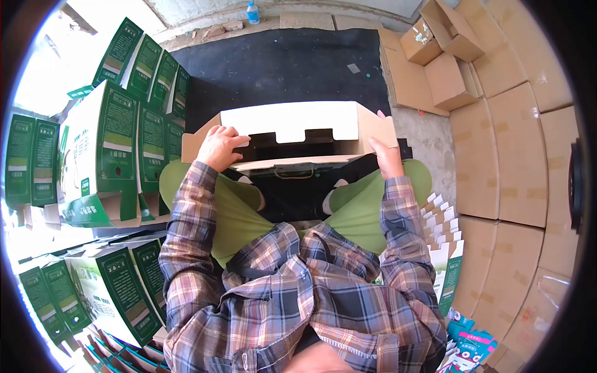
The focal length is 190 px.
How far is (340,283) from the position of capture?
0.25 metres

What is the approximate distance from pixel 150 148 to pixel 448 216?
48.89 inches

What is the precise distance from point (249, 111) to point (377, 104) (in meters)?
0.67

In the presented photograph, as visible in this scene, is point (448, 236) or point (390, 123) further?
point (448, 236)

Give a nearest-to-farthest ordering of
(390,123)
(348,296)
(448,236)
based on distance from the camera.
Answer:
(348,296)
(390,123)
(448,236)

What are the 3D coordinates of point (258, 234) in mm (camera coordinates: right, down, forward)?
(-89, 124, 466)

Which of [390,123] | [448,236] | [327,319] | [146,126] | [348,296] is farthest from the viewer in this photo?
[448,236]

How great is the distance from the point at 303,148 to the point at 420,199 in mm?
494

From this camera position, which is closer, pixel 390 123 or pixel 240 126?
pixel 390 123

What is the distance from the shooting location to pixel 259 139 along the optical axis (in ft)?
2.49

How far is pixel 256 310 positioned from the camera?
20.9cm

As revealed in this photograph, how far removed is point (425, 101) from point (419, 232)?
81.0cm

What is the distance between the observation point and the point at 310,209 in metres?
0.88

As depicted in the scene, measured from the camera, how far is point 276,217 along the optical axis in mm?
767

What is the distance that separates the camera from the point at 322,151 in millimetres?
761

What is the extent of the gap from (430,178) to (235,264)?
1.717 feet

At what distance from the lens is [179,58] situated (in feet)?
2.55

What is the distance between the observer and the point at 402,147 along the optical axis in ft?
2.59

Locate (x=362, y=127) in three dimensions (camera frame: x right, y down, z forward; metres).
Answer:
(0.168, -0.140, 0.427)

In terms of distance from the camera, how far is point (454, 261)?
0.66 m

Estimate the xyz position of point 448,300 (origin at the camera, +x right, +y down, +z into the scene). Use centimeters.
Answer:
(83.9, 62.6, 62.5)

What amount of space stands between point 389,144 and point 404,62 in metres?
0.78

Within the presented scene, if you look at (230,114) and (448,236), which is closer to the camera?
(230,114)
